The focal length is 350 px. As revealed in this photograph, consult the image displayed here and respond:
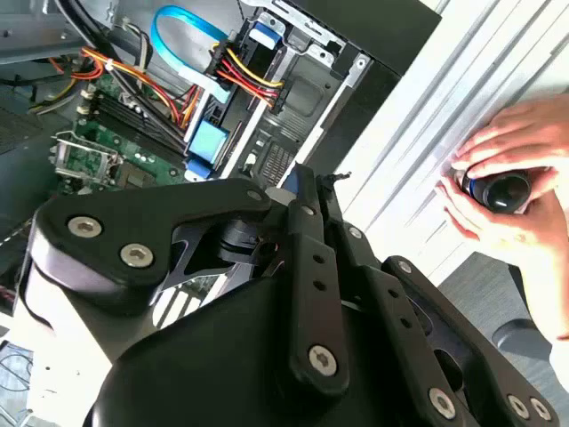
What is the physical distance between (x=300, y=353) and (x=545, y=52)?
308 mm

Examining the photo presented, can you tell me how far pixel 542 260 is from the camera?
0.330 m

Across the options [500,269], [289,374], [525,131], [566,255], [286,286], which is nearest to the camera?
[289,374]

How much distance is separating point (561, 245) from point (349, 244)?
1.023ft

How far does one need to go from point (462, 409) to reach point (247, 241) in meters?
0.074

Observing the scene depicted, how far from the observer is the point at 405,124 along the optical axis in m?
0.308

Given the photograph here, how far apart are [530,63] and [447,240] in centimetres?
17.5

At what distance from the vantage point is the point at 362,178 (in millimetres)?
347

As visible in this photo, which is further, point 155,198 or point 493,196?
point 493,196

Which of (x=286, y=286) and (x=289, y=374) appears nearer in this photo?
(x=289, y=374)

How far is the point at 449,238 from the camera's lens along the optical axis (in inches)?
14.30

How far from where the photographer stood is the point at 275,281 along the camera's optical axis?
0.287 feet

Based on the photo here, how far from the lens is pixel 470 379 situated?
3.52 inches

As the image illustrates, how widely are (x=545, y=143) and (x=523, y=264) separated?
0.127 meters

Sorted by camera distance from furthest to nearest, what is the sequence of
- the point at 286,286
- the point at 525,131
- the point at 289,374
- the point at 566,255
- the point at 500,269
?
the point at 500,269 > the point at 566,255 > the point at 525,131 > the point at 286,286 > the point at 289,374

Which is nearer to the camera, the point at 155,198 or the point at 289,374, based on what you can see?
the point at 289,374

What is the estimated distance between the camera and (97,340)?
2.50 inches

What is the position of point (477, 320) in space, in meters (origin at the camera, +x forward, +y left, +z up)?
(1.482, -0.826, -0.465)

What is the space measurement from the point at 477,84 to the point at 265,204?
249mm

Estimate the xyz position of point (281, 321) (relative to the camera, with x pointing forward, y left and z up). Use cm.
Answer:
(7.4, 0.0, -2.3)

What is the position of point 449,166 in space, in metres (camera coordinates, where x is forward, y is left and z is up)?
(0.324, -0.154, 0.041)

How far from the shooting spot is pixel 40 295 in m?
0.072

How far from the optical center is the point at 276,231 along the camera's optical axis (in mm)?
120
